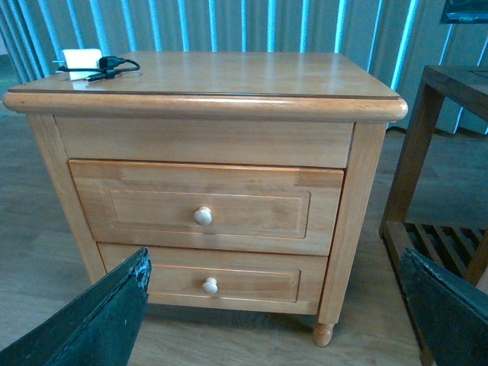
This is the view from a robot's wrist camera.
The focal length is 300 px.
Viewing this image upside down (turned, not mirrored), which side of the pale round knob at (203, 216) is the charger at (82, 60) on, right or left?
=> right
If this photo were printed mirror-reversed across a two-page spread, which page would the charger at (82, 60) be on, right or left?
=> right
